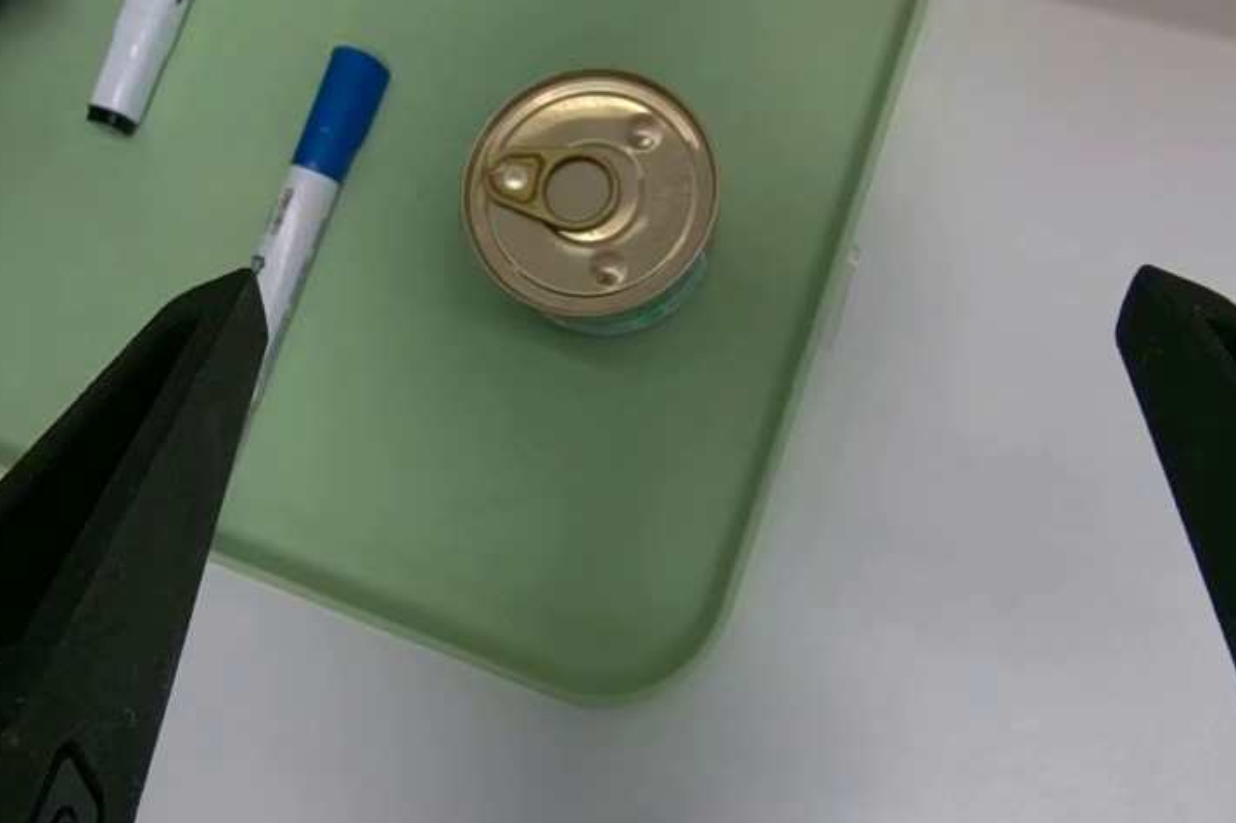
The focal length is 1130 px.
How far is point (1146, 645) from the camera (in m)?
0.281
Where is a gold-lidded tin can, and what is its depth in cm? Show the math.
Pixel: (593, 175)
Opposite edges: (561, 323), (620, 72)
Size in pixels = sqrt((620 - 561)^2 + (323 - 72)^2) = 258 px
Real size: about 6.7 cm
Depth = focal length * real size / size in pixels = 1130 * 6.7 / 258 = 29.3 cm
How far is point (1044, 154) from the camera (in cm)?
30.7
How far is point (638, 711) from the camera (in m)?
0.298
